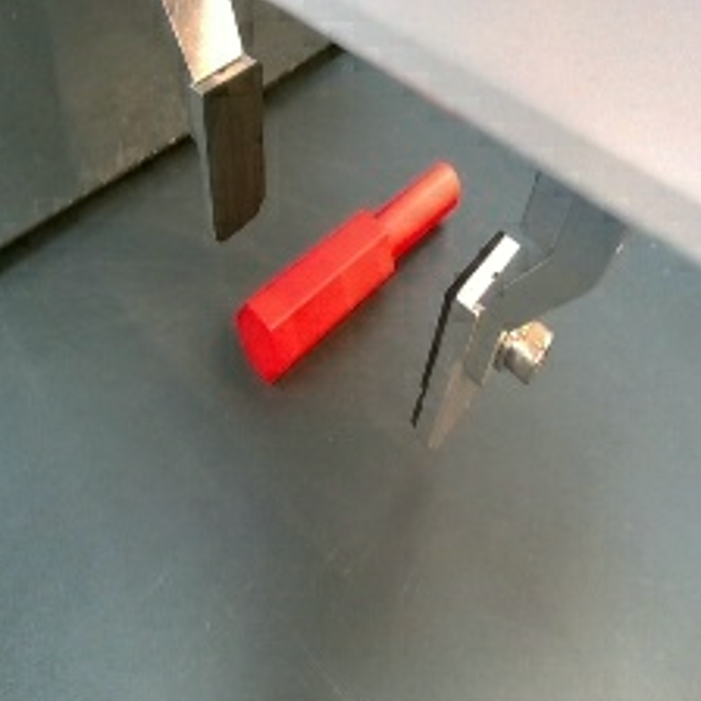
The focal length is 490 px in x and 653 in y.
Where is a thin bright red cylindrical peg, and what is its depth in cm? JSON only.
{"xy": [317, 289], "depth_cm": 15.5}
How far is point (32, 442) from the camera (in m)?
0.148
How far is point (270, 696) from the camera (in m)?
0.118
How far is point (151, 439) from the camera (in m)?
0.150
